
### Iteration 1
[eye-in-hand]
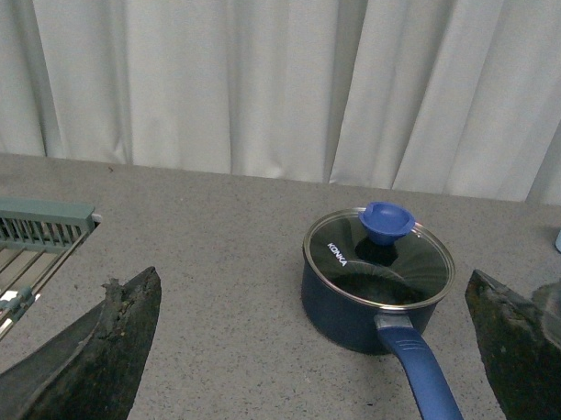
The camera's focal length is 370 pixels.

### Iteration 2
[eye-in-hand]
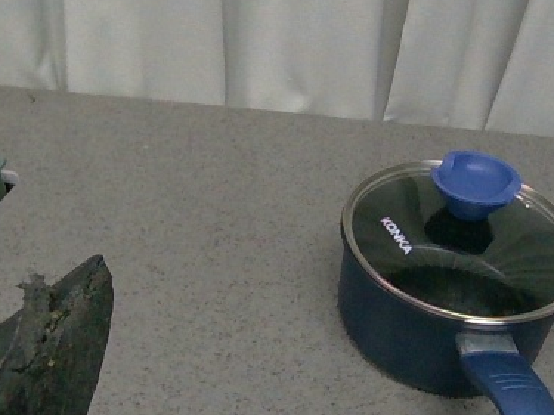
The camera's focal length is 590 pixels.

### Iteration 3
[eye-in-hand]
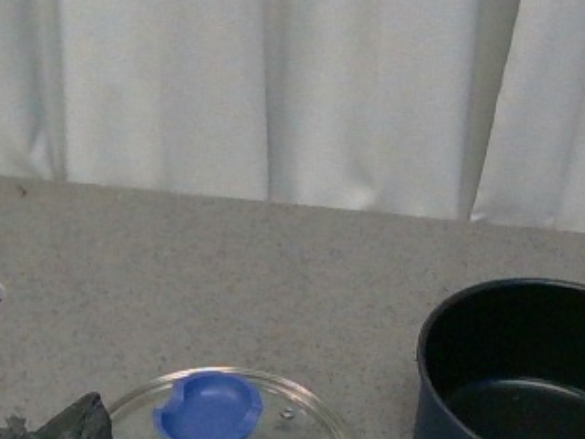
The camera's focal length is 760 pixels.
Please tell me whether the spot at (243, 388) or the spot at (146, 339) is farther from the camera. The spot at (146, 339) sits farther back.
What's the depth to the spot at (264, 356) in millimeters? About 538 millimetres.
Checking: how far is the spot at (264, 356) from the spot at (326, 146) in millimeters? They're about 250 millimetres apart.
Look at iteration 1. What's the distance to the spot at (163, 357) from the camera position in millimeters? It's 380 millimetres away.
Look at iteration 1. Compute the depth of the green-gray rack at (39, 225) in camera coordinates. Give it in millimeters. That's 602 millimetres.
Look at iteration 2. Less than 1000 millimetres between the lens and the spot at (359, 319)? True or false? true
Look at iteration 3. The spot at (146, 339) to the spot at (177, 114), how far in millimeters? They're about 244 millimetres apart.
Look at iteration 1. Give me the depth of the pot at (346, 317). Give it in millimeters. The camera is 375 millimetres from the pot at (346, 317).
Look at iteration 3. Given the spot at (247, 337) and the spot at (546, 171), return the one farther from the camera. Looks like the spot at (546, 171).
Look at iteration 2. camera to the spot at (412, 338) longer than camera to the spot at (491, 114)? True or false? false
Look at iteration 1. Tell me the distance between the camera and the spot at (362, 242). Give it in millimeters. Somewhere near 429 millimetres.
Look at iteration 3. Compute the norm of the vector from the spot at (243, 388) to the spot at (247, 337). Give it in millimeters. Roughly 130 millimetres.
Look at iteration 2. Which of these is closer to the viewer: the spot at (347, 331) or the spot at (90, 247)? The spot at (347, 331) is in front.
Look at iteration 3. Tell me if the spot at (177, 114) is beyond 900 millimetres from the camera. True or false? false
